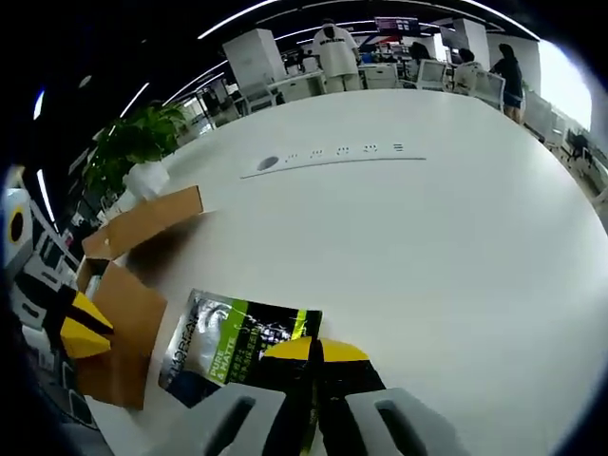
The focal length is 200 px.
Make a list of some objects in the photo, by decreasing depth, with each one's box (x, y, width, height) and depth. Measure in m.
white office chair: [240, 83, 36, 31], 2.347 m
white cabinet: [270, 74, 54, 29], 2.187 m
white power strip: [241, 142, 186, 37], 0.252 m

